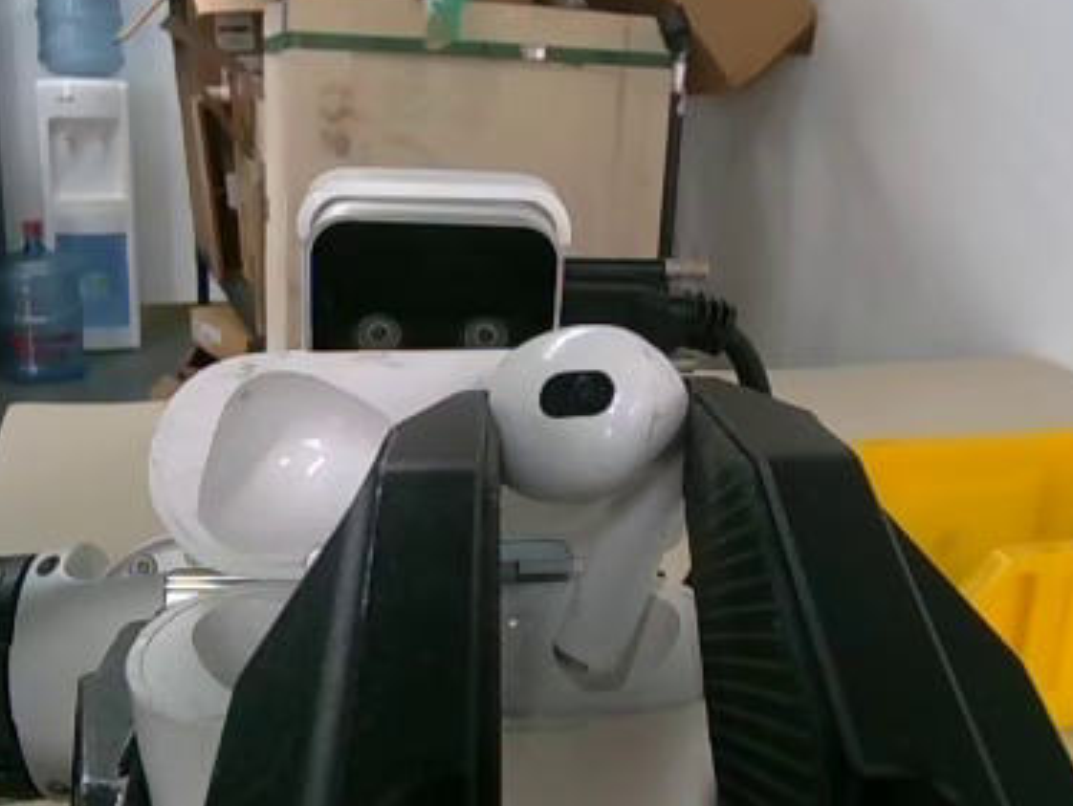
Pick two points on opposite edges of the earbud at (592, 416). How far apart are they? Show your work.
Physical span: about 1.5 cm
Edge pixels: (574, 329), (608, 494)
Span in the image = sqrt((608 - 574)^2 + (494 - 329)^2) = 168 px
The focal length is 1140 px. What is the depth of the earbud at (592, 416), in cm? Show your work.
Depth = focal length * physical span / span in the image = 1140 * 1.5 / 168 = 10.2 cm
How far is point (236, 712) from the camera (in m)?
0.064
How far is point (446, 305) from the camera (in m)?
0.199
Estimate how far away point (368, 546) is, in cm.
7.0
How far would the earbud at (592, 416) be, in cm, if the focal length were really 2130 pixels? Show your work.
Depth = focal length * physical span / span in the image = 2130 * 1.5 / 168 = 19.0 cm
